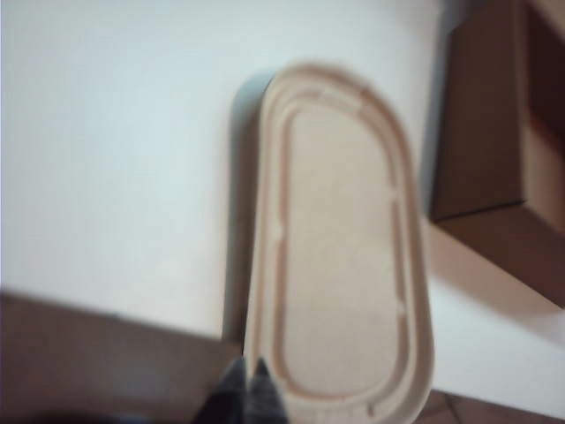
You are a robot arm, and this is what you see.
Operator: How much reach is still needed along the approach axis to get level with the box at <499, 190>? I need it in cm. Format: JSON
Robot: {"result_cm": 16.3}
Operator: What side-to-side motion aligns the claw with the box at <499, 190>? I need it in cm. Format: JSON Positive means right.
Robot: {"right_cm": 13.8}
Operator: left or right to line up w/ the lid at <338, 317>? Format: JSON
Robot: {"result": "right"}
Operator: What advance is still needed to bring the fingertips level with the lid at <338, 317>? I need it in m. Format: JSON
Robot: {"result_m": 0.092}
